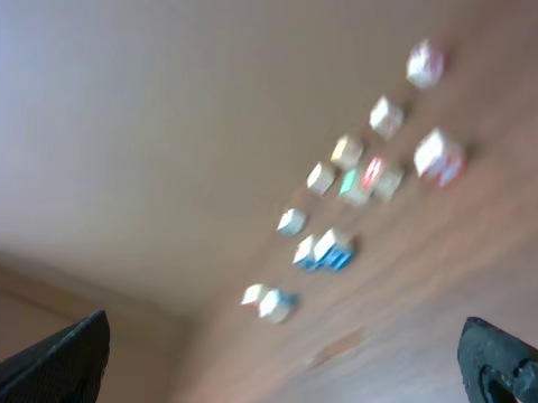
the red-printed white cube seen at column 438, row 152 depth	32 centimeters
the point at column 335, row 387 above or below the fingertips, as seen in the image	below
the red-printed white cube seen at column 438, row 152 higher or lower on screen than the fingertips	higher
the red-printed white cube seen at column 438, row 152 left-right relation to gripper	right
